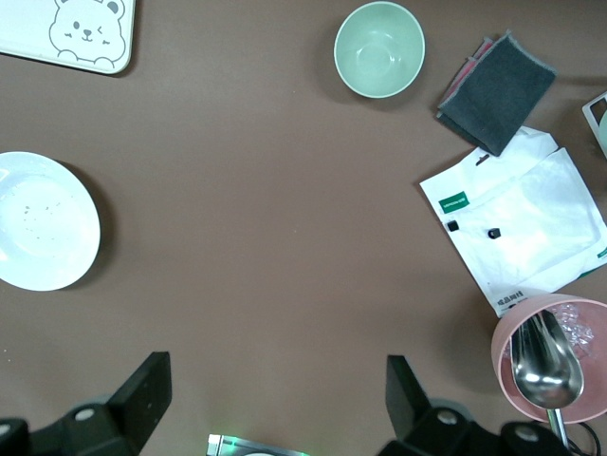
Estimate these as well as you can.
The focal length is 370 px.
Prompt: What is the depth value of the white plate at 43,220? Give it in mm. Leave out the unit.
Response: 597

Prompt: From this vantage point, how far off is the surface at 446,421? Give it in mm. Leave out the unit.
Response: 103

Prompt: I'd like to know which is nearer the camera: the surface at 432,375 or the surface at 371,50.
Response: surface at 371,50

